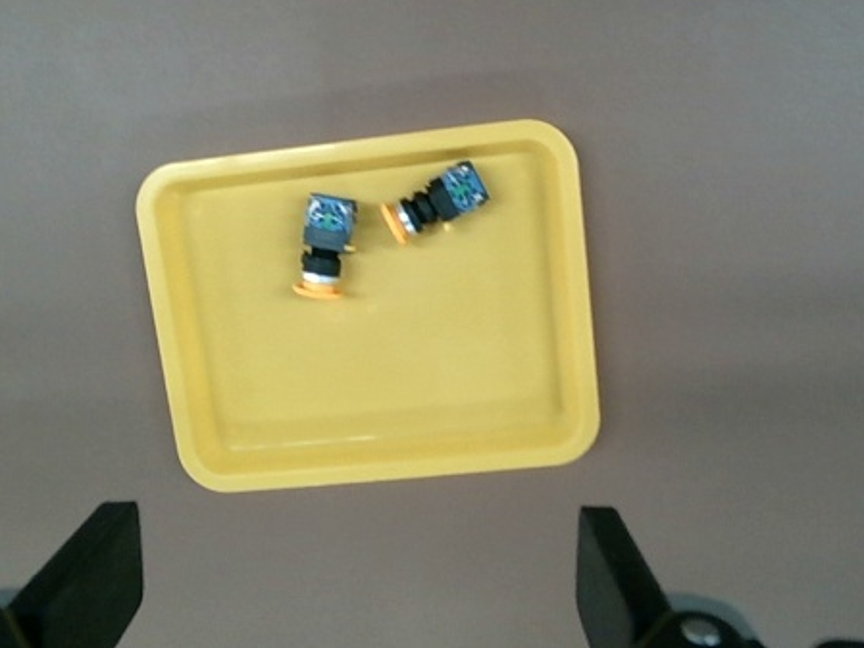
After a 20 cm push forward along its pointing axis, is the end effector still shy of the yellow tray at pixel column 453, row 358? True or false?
true
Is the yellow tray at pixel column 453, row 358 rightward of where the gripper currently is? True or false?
true
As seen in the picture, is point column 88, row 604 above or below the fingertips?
below
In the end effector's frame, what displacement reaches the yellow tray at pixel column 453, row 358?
right: 4.4 cm, then down: 7.3 cm, then forward: 42.6 cm
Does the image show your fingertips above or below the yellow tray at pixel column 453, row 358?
below
